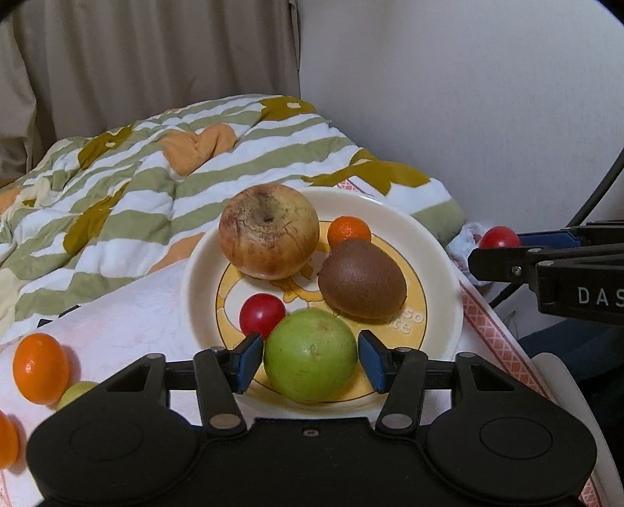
**For the log: distance between the surface at x=517, y=213 and the surface at x=98, y=118?**
Around 150.4 centimetres.

**The surface at x=517, y=213 or the surface at x=115, y=263, farther from camera?**
The surface at x=517, y=213 is more distant.

**Check which of the surface at x=526, y=147 and the surface at x=85, y=335 is farther from the camera.**
The surface at x=526, y=147 lies farther out.

**Need to know the nearer one: the surface at x=172, y=252 or the surface at x=438, y=288.**
The surface at x=438, y=288 sits closer.

**Give the depth of the surface at x=98, y=118 relative to the camera.**
85.9 centimetres, roughly.

**how far between the surface at x=526, y=147 and the surface at x=172, y=252**
Best guess: 72.0 centimetres.

